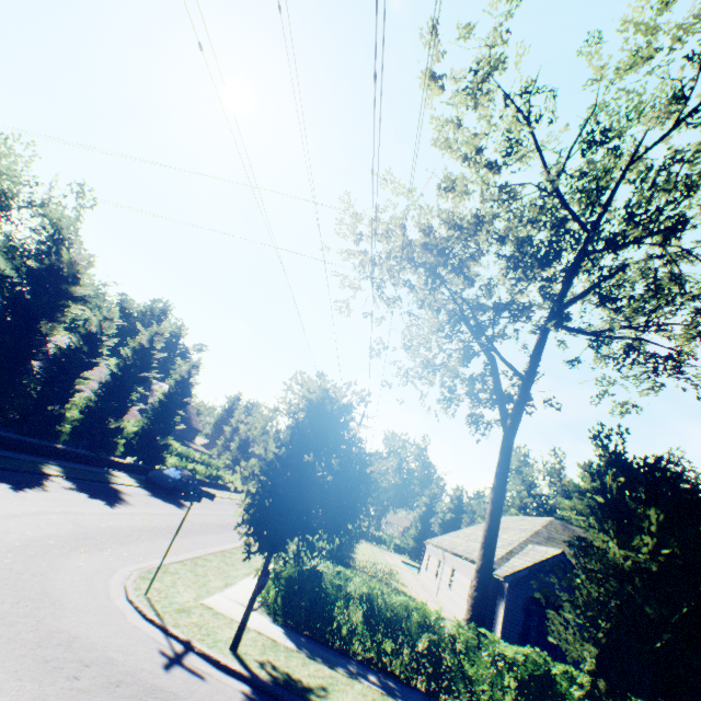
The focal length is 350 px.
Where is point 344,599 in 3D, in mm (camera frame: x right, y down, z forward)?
(-179, 7415, 10430)

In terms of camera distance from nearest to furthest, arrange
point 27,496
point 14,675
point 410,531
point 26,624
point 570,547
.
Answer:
point 14,675 → point 26,624 → point 570,547 → point 27,496 → point 410,531

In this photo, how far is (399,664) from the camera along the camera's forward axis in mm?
9906

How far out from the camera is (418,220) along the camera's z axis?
15.4 metres

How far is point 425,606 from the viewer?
32.8ft

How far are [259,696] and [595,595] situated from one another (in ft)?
22.8

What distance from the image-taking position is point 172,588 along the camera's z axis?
9062 millimetres

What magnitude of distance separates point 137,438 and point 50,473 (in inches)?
492

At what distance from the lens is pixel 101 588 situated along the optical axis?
779 centimetres

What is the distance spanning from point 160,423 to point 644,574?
1284 inches

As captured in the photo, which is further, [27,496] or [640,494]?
[27,496]

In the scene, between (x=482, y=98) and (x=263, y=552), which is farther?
(x=482, y=98)

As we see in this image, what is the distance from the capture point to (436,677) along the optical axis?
354 inches

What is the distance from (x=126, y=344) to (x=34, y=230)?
2008 inches

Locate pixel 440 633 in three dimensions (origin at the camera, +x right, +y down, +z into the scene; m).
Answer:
(2.43, 7.62, 9.43)

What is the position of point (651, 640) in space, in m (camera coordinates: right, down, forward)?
(5.82, 5.61, 6.79)

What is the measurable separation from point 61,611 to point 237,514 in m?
3.35

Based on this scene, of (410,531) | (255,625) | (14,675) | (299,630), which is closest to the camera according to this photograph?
(14,675)

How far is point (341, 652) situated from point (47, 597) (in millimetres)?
6989

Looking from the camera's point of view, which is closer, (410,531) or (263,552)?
(263,552)

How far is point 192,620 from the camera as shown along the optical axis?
782 cm

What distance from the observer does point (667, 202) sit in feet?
42.5

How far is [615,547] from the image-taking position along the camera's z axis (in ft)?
24.9
